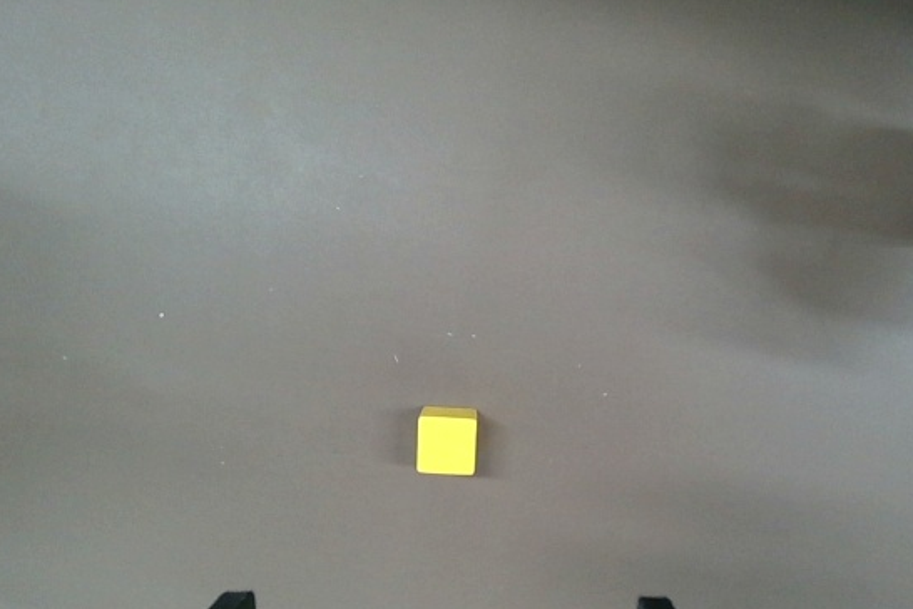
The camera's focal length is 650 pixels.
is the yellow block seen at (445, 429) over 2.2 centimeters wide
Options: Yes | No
Yes
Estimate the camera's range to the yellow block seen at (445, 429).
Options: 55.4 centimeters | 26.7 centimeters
55.4 centimeters
